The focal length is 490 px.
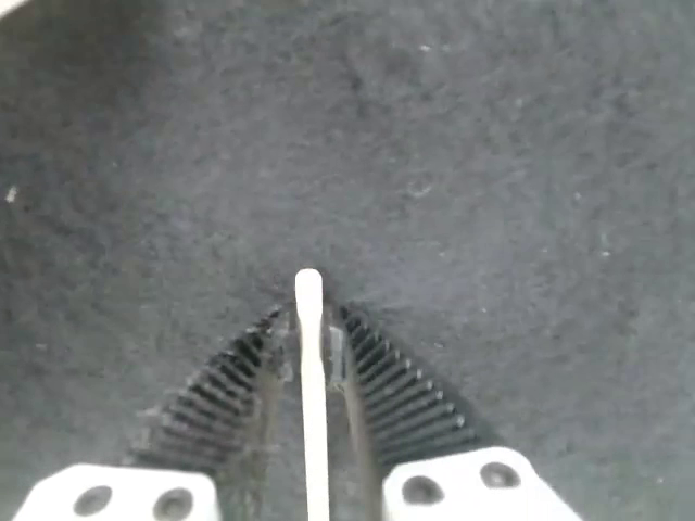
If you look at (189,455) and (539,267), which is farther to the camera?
(539,267)

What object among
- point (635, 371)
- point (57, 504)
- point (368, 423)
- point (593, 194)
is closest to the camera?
point (57, 504)

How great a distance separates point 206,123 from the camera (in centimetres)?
10.1

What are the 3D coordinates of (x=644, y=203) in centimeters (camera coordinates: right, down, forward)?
(6.9, -1.1, 11.3)

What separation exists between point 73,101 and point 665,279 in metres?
0.14

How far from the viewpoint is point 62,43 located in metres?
0.10

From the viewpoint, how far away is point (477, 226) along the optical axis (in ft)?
0.37

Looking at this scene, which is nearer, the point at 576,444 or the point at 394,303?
the point at 394,303

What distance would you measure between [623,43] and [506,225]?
43mm

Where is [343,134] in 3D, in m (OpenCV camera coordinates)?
(0.000, -0.025, 0.103)

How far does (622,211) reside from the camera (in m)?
0.11

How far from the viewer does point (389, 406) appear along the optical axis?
0.311ft

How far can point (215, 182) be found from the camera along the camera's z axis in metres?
0.11

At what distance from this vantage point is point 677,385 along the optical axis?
0.14 meters

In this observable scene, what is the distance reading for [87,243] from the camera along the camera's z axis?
0.367ft

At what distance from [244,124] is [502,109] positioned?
5.3cm

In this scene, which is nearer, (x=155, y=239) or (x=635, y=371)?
(x=155, y=239)

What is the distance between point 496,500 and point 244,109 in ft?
0.27

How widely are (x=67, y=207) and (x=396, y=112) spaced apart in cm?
7.4

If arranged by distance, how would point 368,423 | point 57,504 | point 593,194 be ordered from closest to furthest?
point 57,504, point 368,423, point 593,194

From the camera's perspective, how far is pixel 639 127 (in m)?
0.11

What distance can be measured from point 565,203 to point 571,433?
2.76 inches

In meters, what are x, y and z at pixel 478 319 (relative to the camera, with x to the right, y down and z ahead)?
(0.034, 0.017, 0.124)
